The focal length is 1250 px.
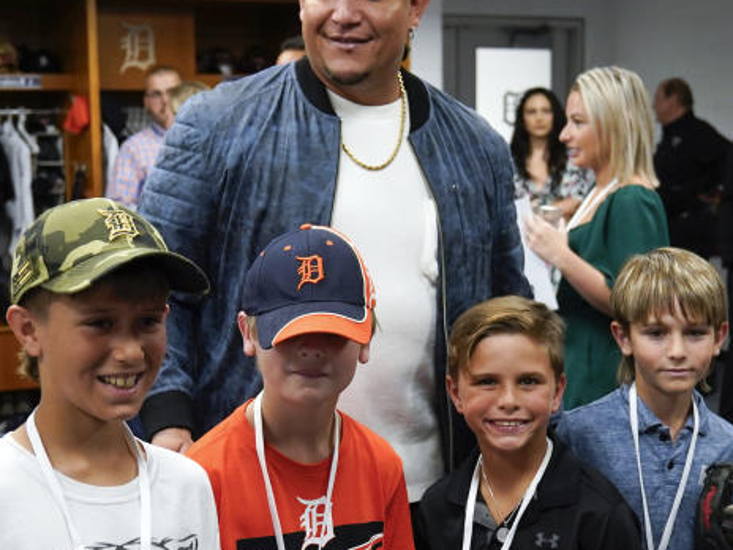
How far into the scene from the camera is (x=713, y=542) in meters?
1.94

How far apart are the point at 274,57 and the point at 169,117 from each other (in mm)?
1634

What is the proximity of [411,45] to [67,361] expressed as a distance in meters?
6.22

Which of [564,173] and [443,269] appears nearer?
[443,269]

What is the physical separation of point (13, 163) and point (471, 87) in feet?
14.3

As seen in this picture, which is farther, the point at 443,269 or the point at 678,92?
the point at 678,92

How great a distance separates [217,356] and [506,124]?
334 inches

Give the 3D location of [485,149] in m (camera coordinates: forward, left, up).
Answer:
(2.10, -0.20, 0.21)

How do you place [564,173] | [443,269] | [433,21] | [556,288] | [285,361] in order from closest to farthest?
1. [285,361]
2. [443,269]
3. [556,288]
4. [564,173]
5. [433,21]

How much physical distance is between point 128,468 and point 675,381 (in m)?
1.07

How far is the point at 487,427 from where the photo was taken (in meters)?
1.86

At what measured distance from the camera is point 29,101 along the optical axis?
718cm

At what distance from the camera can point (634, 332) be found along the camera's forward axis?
227 cm

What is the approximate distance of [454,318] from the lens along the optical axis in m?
1.98

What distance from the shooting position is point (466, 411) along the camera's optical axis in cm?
189

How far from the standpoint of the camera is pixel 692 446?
6.87ft

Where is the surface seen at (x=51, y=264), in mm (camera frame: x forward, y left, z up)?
(1396, 345, 10)

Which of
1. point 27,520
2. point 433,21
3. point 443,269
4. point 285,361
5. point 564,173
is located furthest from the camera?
point 433,21

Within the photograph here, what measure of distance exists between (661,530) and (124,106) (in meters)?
5.79

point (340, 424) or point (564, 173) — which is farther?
point (564, 173)

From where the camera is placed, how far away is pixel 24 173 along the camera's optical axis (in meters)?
6.67

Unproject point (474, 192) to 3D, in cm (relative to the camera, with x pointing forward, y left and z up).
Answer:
(203, -18, 13)

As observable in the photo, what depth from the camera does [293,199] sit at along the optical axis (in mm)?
1915
